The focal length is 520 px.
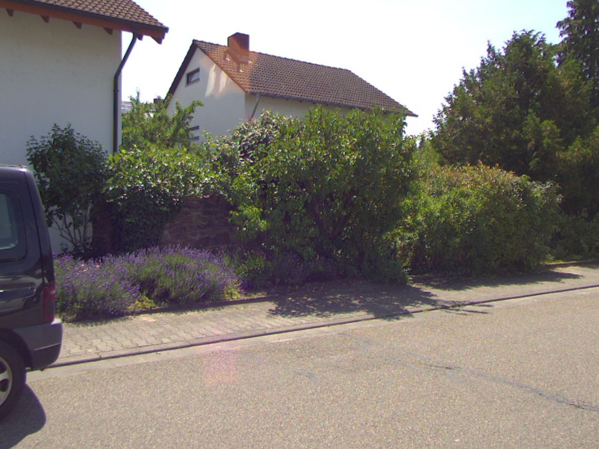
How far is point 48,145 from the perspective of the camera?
11213 millimetres

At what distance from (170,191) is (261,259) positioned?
2175 mm

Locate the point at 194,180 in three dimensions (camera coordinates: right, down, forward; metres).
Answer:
(-2.00, -0.80, 9.74)

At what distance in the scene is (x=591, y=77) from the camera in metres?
21.4

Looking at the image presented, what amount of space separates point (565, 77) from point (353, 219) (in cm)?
1129

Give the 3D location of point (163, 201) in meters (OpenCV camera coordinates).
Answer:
(-2.48, -0.40, 9.32)

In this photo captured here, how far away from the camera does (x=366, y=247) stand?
34.7 ft

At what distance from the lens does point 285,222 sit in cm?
973

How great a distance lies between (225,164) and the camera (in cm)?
1093

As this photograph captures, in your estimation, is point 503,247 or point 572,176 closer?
point 503,247

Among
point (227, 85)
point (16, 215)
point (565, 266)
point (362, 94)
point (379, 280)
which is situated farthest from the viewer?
point (362, 94)

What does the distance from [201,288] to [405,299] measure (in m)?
3.19

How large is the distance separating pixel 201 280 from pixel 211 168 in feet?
10.8

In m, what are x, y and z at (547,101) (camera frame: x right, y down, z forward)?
(8.10, -3.92, 18.06)

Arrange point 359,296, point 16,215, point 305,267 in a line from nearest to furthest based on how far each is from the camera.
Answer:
point 16,215 → point 359,296 → point 305,267

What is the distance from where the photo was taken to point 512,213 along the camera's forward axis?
1251cm

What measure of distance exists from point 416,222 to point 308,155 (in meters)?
3.50

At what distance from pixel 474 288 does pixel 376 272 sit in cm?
175

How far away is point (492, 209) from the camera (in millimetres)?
12181

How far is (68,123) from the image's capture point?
1167 cm

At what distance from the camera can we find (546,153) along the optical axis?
55.7ft

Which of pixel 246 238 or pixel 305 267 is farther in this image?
pixel 246 238

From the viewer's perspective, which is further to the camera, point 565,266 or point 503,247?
point 565,266
